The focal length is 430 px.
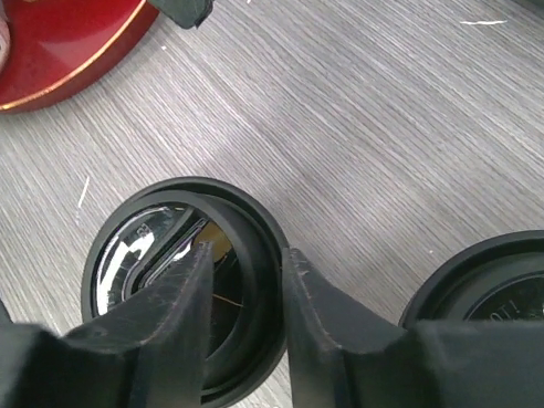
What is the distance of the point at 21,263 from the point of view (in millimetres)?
317

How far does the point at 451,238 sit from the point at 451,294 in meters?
0.124

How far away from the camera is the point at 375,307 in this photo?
249 mm

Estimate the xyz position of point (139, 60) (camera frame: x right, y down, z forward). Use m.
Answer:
(-0.103, -0.112, 0.332)

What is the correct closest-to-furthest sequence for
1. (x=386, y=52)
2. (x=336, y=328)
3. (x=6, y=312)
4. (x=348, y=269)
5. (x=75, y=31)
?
(x=336, y=328) < (x=348, y=269) < (x=386, y=52) < (x=6, y=312) < (x=75, y=31)

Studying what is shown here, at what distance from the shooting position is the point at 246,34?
0.313 metres

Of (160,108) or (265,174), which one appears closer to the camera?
(265,174)

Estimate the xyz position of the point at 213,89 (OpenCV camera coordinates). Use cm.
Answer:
(-4.2, -8.2, 30.9)

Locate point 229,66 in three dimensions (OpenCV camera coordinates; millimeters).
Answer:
(-31, -98, 310)

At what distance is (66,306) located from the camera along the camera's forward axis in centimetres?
29.8

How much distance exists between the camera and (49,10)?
366 mm

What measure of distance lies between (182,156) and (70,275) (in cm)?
11.8

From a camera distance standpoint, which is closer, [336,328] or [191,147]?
[336,328]

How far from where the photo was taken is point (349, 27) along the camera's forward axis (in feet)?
0.963

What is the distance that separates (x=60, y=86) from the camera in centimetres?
31.6

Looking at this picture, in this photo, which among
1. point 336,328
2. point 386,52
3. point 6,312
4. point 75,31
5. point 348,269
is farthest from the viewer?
point 75,31

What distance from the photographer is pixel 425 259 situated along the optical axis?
0.248 m

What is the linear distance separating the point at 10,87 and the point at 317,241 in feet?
0.946

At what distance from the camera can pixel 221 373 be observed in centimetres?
13.9

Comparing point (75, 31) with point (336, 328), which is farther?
point (75, 31)

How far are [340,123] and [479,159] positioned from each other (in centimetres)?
8.4

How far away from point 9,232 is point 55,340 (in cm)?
34.3
